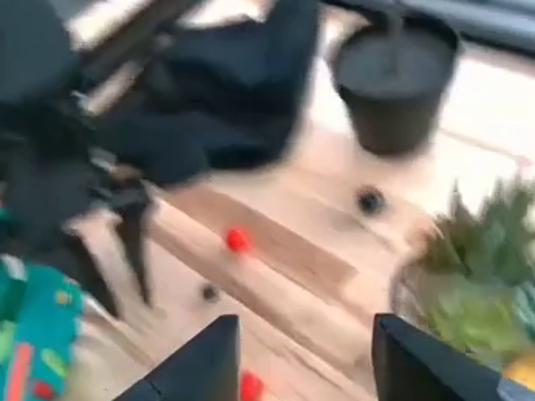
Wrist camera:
1. Range to the red ball at (252, 386)?
A) 26.8 centimeters
B) 40.0 centimeters
B
2. quick check: the red ball at (252, 386) left or right of the tool tip
A) right
B) left
B
3. Using the camera on the wrist, should the hand be nudged up or down to point right at the red ball at (252, 386)?
A) up
B) down
B
